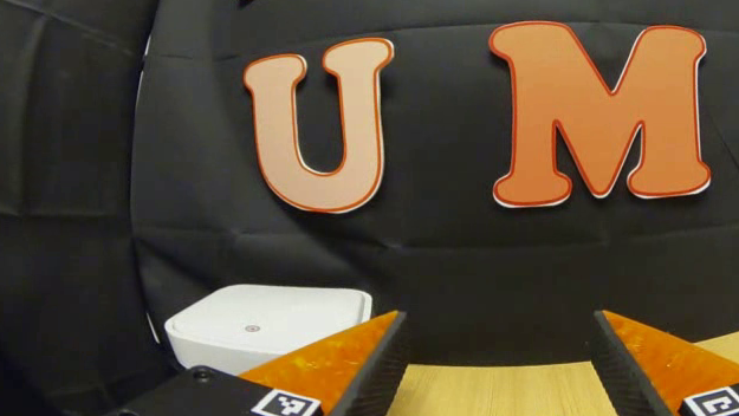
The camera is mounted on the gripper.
Is the spot at pixel 585,200 less than 30cm out from the lens? No
I'm wondering how far the spot at pixel 498,153 is from the spot at pixel 674,383. I need it in centimeters. 51.6
Say which is more distant from the camera: the spot at pixel 425,390 or the spot at pixel 498,153. spot at pixel 425,390
Is the spot at pixel 674,383 less than 4cm out from the lens? No
For the spot at pixel 361,78 and the spot at pixel 175,66, whose distance to the camera is larger? spot at pixel 175,66
Camera-to-spot at pixel 587,305 range, in centimeters? 57.3
Find the real distance, not the image one, between the spot at pixel 585,200 and the spot at pixel 425,390. I need it in centimeters. 51.5
